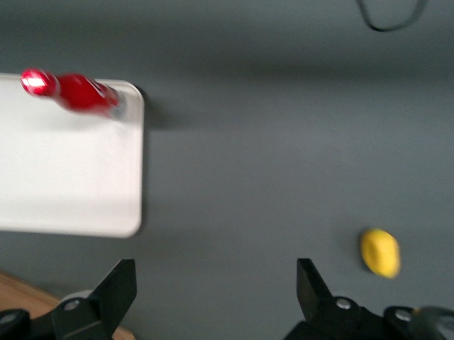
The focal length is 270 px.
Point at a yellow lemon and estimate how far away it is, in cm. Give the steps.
Location: (380, 254)
Opposite edges: (378, 229), (382, 275)
Span in pixels = √((382 - 378)² + (275 - 229)²) = 46 px
Actual span ≈ 8.1 cm
Depth = focal length · actual span / span in pixels = 270 · 8.1 / 46 = 47.5 cm
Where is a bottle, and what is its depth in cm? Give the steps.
Location: (76, 92)
Opposite edges: (66, 108), (80, 74)
Span in pixels = √((80 - 66)² + (108 - 74)²) = 37 px
Actual span ≈ 4.8 cm
Depth = focal length · actual span / span in pixels = 270 · 4.8 / 37 = 35.0 cm
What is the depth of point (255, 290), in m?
0.516
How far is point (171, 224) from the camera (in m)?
0.499
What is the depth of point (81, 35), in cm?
46.2
